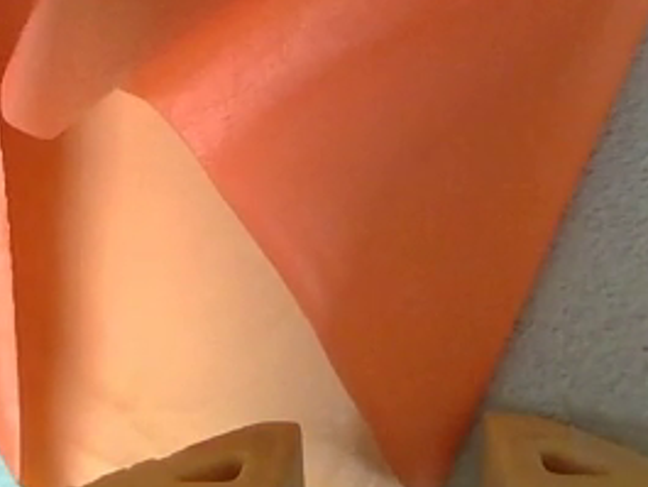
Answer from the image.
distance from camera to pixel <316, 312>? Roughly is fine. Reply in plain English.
The estimated depth of pixel <316, 312> from the camera is 0.09 m.

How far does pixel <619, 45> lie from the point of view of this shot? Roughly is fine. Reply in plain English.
The estimated depth of pixel <619, 45> from the camera is 0.08 m.

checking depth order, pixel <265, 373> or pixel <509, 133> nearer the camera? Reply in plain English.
Between pixel <265, 373> and pixel <509, 133>, the one more in the foreground is pixel <509, 133>.

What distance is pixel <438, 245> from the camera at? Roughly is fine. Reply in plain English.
The camera sees pixel <438, 245> at a depth of 0.09 m.

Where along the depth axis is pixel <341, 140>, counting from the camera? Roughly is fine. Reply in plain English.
Seen from the camera, pixel <341, 140> lies at a depth of 0.09 m.

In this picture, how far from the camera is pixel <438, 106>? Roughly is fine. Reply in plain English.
Measured from the camera, pixel <438, 106> is 0.08 m away.

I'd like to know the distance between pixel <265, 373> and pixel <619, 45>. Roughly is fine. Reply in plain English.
Taking depth into account, pixel <265, 373> and pixel <619, 45> are 0.05 m apart.

